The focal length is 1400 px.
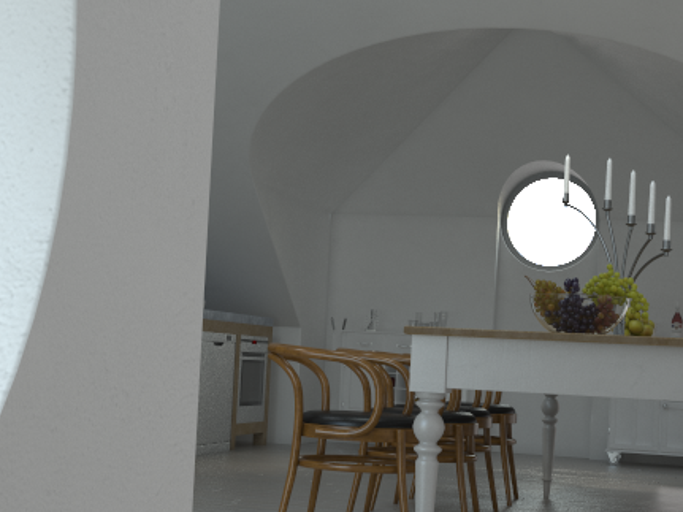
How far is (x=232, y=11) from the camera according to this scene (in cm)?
855

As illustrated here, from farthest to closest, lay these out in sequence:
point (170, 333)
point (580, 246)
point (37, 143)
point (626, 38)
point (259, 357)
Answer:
point (580, 246) → point (259, 357) → point (626, 38) → point (170, 333) → point (37, 143)

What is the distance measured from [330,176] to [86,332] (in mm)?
8940

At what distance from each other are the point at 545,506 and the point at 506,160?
434 cm

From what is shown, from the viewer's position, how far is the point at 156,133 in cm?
207

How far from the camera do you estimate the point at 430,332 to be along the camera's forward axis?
4376 millimetres

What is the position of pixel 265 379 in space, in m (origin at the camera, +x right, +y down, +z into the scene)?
(-0.57, 0.93, 10.55)

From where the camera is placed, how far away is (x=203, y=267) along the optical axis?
2274 mm

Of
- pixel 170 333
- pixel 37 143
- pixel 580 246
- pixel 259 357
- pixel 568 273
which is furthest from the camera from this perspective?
pixel 580 246

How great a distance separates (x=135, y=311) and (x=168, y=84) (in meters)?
0.35

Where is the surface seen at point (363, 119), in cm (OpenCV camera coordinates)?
(16, -97, 1012)

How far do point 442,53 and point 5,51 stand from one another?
7.81 metres

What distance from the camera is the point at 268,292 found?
10607 mm

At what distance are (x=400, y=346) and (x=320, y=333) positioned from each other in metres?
0.92

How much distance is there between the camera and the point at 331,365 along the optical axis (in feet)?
37.8

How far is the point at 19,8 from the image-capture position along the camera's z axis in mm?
1835

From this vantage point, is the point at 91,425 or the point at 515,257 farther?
the point at 515,257

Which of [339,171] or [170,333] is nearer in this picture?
[170,333]

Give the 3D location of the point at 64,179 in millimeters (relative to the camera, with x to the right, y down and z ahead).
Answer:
(-354, -96, 1792)

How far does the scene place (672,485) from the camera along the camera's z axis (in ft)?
28.6

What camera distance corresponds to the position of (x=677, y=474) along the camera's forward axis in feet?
31.9

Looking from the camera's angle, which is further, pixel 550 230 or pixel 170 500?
pixel 550 230

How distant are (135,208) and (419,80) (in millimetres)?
7999
